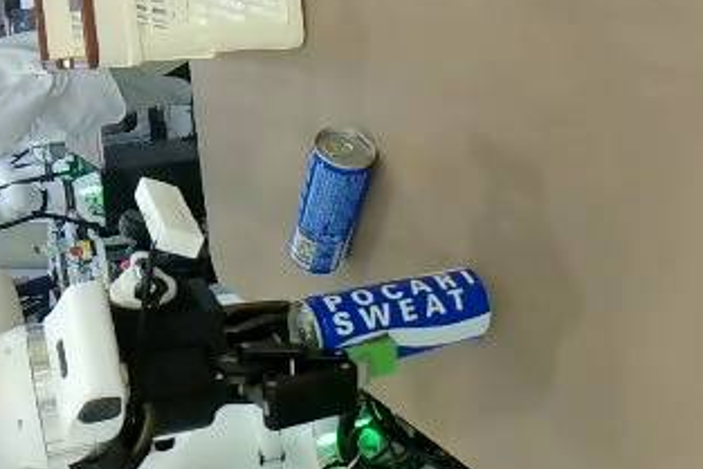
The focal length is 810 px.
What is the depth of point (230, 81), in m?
0.95
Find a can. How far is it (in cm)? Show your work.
Position in the image: (340, 167)
Edges: (301, 193), (360, 207)
Size in pixels = √((360 − 301)² + (207 − 193)²) = 61 px
Physical size ≈ 5.1 cm
Depth = focal length × physical size ÷ size in pixels = 810 × 5.1 ÷ 61 = 67.7 cm
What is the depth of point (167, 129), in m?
3.73
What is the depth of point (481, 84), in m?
0.49
